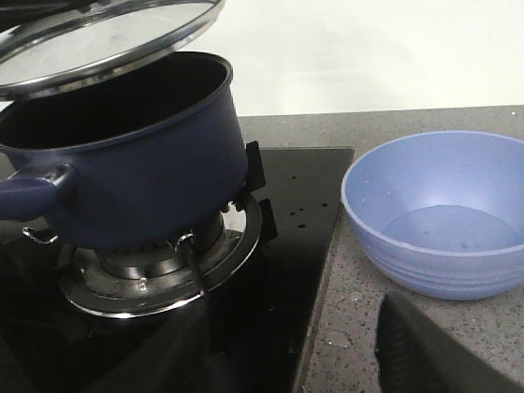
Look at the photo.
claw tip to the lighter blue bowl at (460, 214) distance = 0.290 metres
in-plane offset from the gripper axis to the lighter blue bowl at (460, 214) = 0.137 metres right / 0.069 metres down
